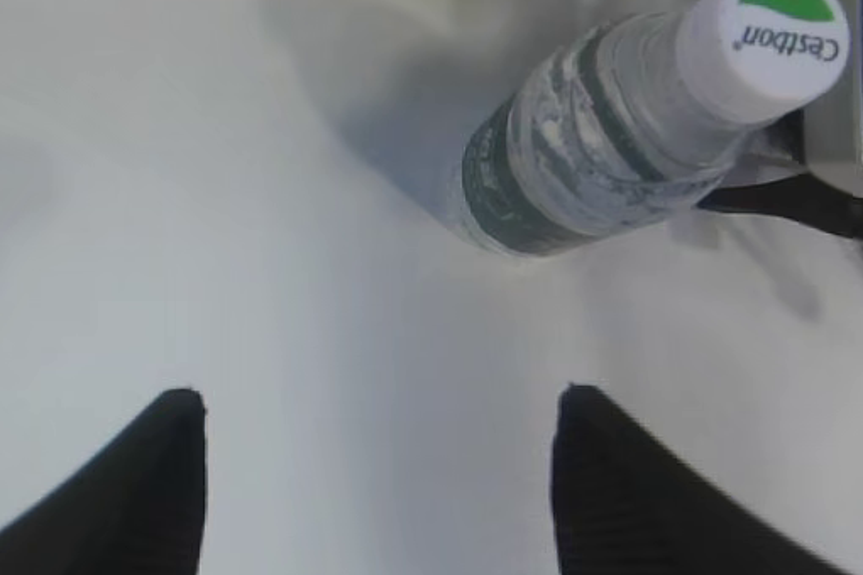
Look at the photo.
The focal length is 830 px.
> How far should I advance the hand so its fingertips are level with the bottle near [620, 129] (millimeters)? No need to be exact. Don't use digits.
One hundred eight millimetres.
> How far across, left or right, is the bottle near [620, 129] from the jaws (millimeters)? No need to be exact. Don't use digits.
Sixty-two millimetres right.
